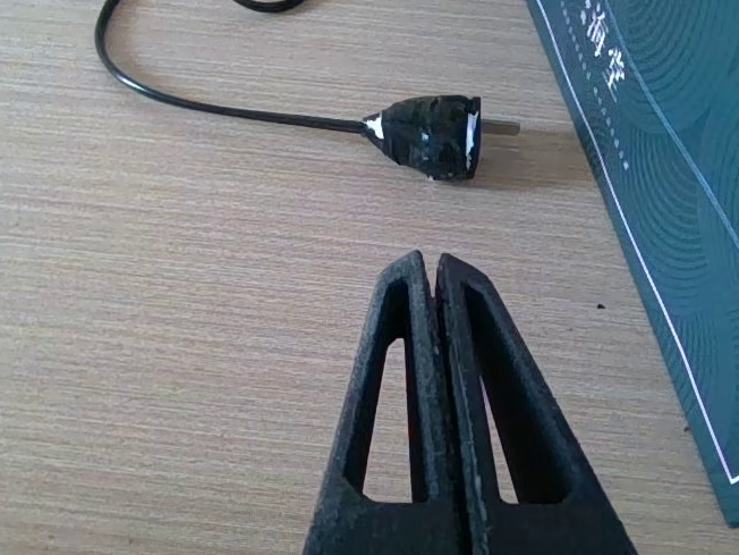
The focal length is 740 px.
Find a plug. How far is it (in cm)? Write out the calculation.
Location: (430, 128)
Edge pixels: (440, 95), (440, 179)
Size in pixels = 179 - 95 = 84 px
Actual size ≈ 3.0 cm
Distance = focal length * actual size / size in pixels = 740 * 3.0 / 84 = 26.4 cm
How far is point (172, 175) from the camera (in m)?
0.275
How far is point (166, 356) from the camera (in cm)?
24.1
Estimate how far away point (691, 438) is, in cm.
23.1
